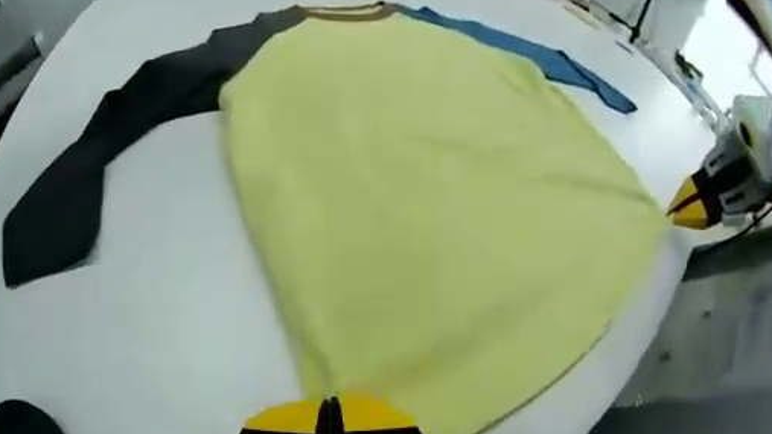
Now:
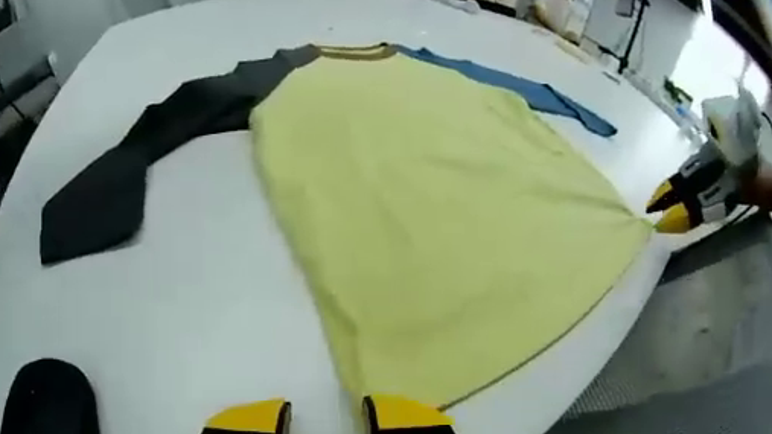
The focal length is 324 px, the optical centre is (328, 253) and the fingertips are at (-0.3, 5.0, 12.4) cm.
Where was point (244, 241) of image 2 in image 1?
[207, 254]
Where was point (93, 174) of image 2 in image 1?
[50, 180]
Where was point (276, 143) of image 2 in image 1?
[250, 126]
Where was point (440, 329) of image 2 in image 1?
[437, 362]
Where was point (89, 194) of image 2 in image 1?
[46, 205]
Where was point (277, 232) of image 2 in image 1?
[248, 239]
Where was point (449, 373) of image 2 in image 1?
[447, 413]
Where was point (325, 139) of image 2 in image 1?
[305, 118]
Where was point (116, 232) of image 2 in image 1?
[72, 250]
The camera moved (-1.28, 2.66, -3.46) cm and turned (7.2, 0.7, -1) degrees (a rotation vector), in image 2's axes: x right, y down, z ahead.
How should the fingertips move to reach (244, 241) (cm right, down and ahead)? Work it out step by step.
Same point in image 1: (207, 254)
Lens distortion: small
Corrected for the turn = (207, 254) rotated by (-7.2, -0.7, 1) degrees = (201, 293)
Disparity in y = 293 - 241 = 52 px
Pixels from centre = 293 - 253 = 40 px
Depth = (focal length * move down - pixels from centre * move ahead) / disparity = (324 * 2.66 - 40 * (-3.46)) / 52 = (861.84 - (-138.4)) / 52 = 1000.24 / 52 = 19.2 cm
Right of the camera ~ -5.1 cm
Down from the camera ~ -0.8 cm
From the fingertips = (right, down, depth) - fingertips = (-5.1, -0.8, 19.2) - (-0.3, 5.0, 12.4) = (-4.8, -5.8, 6.8) cm
Would the fingertips close on that exact spot? no
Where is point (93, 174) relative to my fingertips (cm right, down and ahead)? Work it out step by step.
Same point in image 1: (50, 180)
Lens distortion: too large to triangulate
Estimated depth ~ 21.1 cm
Right of the camera ~ -19.5 cm
Down from the camera ~ -6.6 cm
From the fingertips = (right, down, depth) - fingertips = (-19.5, -6.6, 21.1) - (-0.3, 5.0, 12.4) = (-19.2, -11.6, 8.7) cm
Would the fingertips close on that exact spot? no
